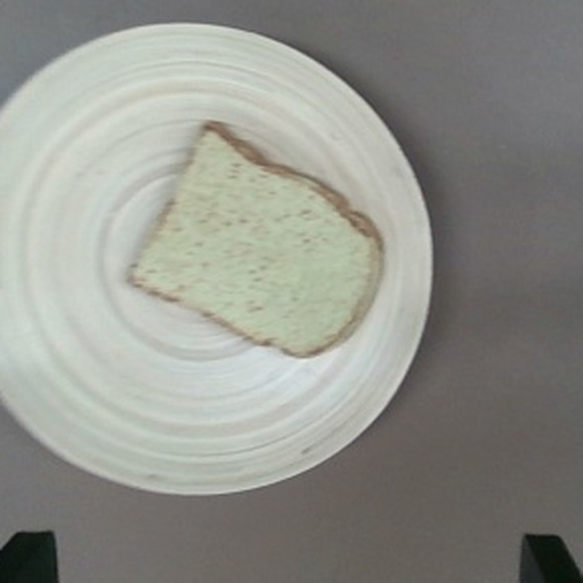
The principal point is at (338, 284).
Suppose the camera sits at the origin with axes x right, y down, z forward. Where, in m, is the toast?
(-0.048, -0.027, 0.498)
